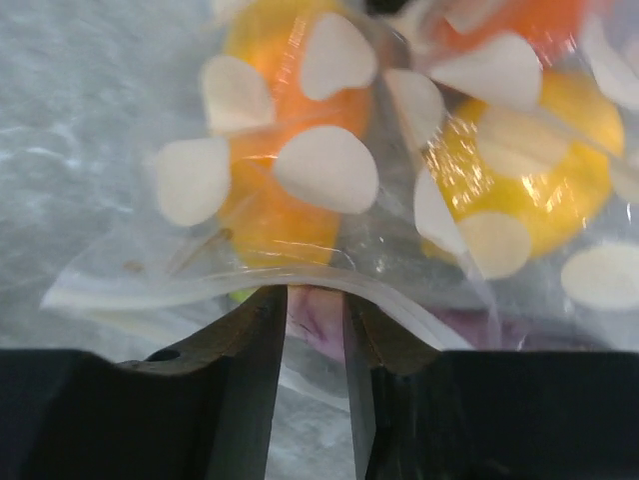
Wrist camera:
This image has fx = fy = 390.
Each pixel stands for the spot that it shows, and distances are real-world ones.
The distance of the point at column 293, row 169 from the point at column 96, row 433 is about 15.1 centimetres.
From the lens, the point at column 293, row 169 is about 17.9 centimetres away.
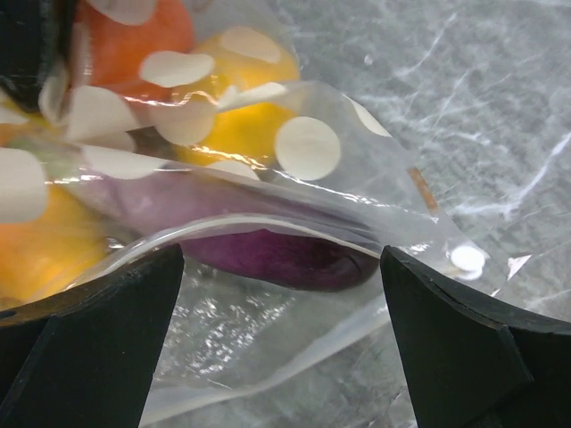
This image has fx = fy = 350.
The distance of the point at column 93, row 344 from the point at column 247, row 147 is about 9.5 centimetres.
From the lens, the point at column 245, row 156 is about 15.2 centimetres away.
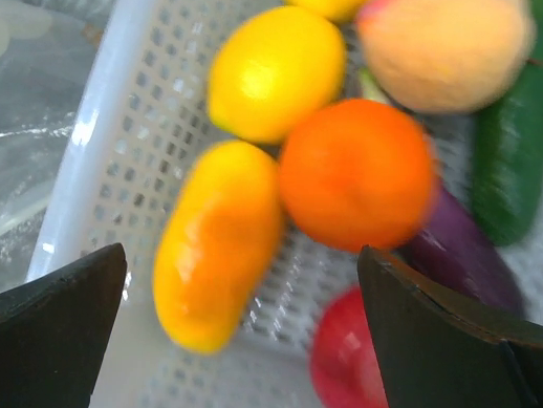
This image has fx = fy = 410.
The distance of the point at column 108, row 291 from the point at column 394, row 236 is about 13.2 centimetres.
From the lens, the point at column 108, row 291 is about 13.3 centimetres away.
